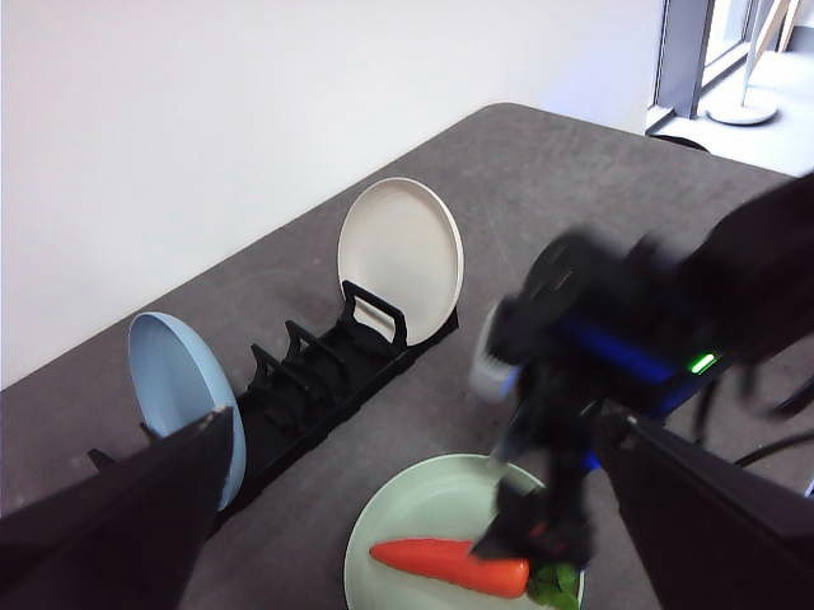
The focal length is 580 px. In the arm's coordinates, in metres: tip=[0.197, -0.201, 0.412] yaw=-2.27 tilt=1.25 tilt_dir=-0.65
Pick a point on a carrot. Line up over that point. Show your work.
Carrot: at (444, 567)
Going straight down, the gripper lands: below the image
Error right in the image ≈ -0.029 m
Error up in the image ≈ 0.156 m
Image right, in the arm's axes = (cos(yaw), sin(yaw)) = (cos(-2.27), sin(-2.27)) = (-0.644, -0.765)
Image up, in the arm's axes = (-sin(yaw), cos(yaw)) = (0.765, -0.644)
Move = error right · image right + error up · image up = -0.029 · (-0.644, -0.765) + 0.156 · (0.765, -0.644) = (0.138, -0.078) m
Goal = tip + move = (0.197, -0.201) + (0.138, -0.078) = (0.335, -0.279) m
Distance to move = √(0.138² + (-0.078)²) = 0.159 m
Lined up before the move (within 0.02 m)? 0.159 ≥ 0.02, so no
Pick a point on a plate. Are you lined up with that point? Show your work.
Plate: at (408, 510)
Going straight down, the gripper lands: below the image
Error right in the image ≈ -0.062 m
Error up in the image ≈ 0.220 m
Image right, in the arm's axes = (cos(yaw), sin(yaw)) = (cos(-2.27), sin(-2.27)) = (-0.644, -0.765)
Image up, in the arm's axes = (-sin(yaw), cos(yaw)) = (0.765, -0.644)
Move = error right · image right + error up · image up = -0.062 · (-0.644, -0.765) + 0.220 · (0.765, -0.644) = (0.208, -0.094) m
Goal = tip + move = (0.197, -0.201) + (0.208, -0.094) = (0.405, -0.295) m
Distance to move = √(0.208² + (-0.094)²) = 0.228 m
Lined up (within 0.02 m)? 0.228 ≥ 0.02, so no
